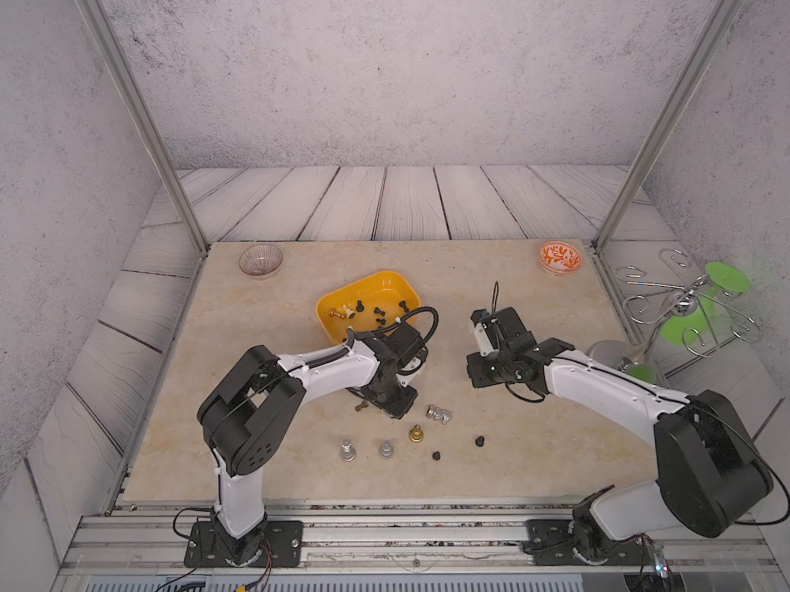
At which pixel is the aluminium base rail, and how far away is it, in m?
(424, 536), 0.759 m
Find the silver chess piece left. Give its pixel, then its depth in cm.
(347, 454), 83.7 cm
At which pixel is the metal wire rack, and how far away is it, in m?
(678, 295), 0.754 m
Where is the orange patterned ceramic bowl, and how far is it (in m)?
(560, 259), 1.166 m
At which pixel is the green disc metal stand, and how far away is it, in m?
(691, 307), 0.746 m
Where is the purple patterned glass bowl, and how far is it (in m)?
(260, 259), 1.167 m
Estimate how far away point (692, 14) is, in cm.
81.6
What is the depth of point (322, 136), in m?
1.02
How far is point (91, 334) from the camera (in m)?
0.80
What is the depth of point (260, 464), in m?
0.51
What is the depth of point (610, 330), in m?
1.05
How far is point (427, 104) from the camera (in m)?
0.96
